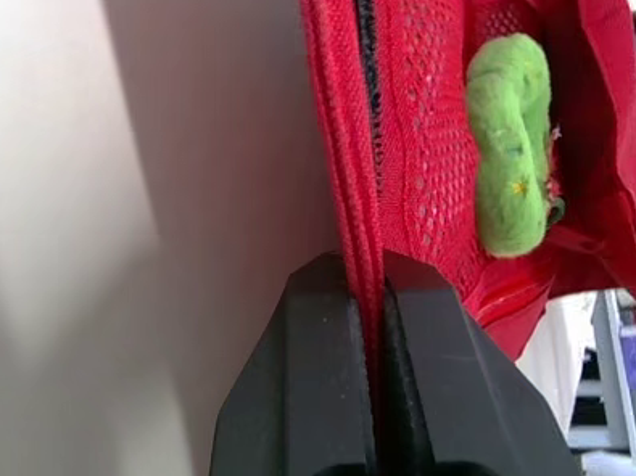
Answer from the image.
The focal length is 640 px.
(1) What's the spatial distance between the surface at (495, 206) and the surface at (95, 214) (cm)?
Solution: Somewhere around 12.9 cm.
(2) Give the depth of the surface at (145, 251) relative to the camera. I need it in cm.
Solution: Approximately 9.1 cm.
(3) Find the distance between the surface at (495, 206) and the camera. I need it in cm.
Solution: Its depth is about 18.6 cm.
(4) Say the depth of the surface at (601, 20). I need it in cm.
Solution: 22.1 cm, roughly.
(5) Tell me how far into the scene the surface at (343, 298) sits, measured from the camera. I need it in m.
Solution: Somewhere near 0.073 m.
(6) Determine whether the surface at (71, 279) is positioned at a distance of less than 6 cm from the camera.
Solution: Nope
